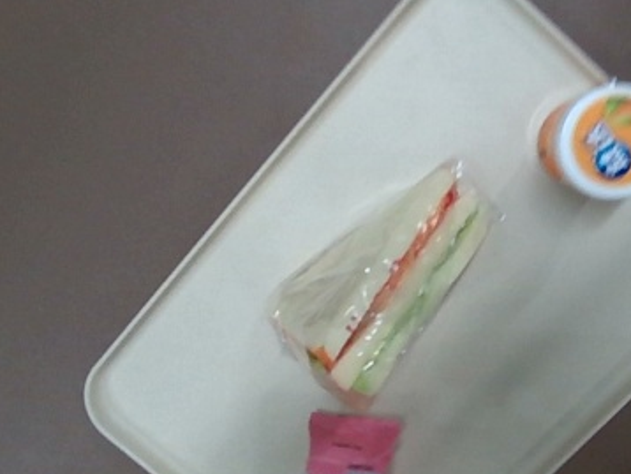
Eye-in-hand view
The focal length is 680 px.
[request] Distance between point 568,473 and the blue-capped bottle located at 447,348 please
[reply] Not in this picture.
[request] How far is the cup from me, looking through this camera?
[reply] 12.4 inches.
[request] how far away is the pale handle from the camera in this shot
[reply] Not in view.
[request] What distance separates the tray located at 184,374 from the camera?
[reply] 18.0 inches.
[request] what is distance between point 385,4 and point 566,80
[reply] 4.6 inches.
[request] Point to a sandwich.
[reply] 385,282
